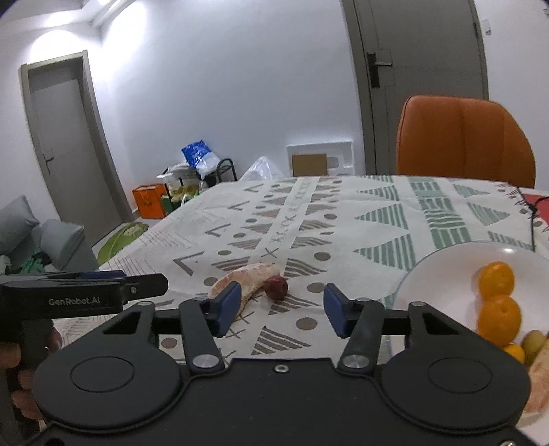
The width of the red fruit is 24 mm.
Of the orange seen at 496,279 and the red fruit, the one nearer the lens is the orange.
The 3D distance between the red fruit seen at 275,287 and the orange seen at 496,279 comes to 211 mm.
